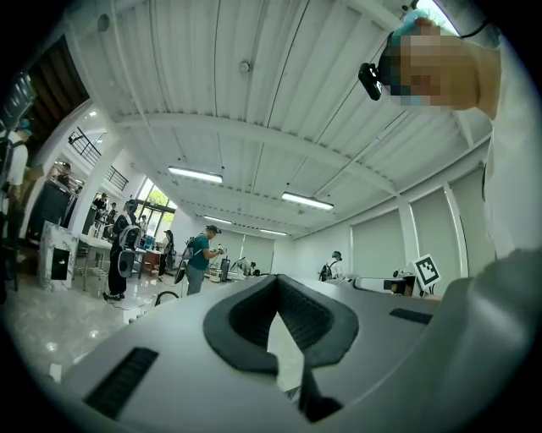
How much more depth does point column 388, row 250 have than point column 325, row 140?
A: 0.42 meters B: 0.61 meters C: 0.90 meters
B
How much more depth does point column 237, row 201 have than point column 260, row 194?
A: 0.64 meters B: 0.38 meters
A
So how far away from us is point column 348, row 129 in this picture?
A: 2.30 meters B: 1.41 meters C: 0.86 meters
B
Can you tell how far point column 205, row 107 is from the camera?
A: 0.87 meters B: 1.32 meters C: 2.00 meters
B
